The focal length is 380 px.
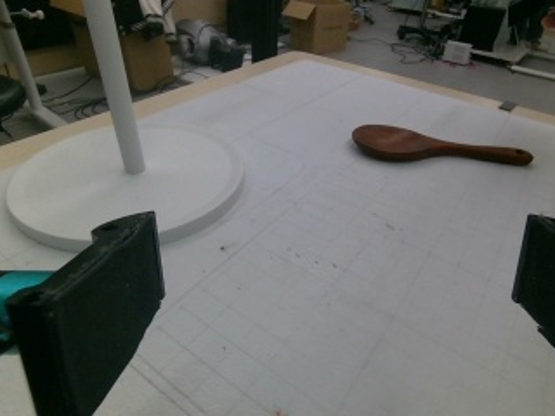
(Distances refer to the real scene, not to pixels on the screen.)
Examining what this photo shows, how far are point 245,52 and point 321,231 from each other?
225.4cm

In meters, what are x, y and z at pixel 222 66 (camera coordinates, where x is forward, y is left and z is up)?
(2.364, 0.336, 0.880)

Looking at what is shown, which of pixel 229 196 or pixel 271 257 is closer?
pixel 271 257

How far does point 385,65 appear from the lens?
2.716 m

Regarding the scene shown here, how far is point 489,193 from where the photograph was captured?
0.381 meters

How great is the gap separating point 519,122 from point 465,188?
0.244m

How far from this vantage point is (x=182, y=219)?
313 millimetres

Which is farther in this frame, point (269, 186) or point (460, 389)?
point (269, 186)

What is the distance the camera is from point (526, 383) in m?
0.216

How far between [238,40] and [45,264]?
248.4 centimetres

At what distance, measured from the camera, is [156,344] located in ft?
0.763

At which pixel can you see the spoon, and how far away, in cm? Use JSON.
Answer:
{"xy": [436, 146], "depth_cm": 43.0}

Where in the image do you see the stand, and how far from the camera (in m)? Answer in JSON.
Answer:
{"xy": [129, 177], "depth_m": 0.361}

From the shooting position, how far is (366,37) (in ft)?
10.997

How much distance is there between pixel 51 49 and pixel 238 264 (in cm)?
254.3

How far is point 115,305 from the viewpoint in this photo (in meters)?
0.072

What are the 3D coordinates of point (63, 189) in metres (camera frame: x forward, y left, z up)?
(0.341, 0.187, 0.016)

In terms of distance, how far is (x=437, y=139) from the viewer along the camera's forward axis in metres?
0.478

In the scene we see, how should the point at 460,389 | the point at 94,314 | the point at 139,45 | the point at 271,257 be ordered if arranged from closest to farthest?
the point at 94,314 < the point at 460,389 < the point at 271,257 < the point at 139,45
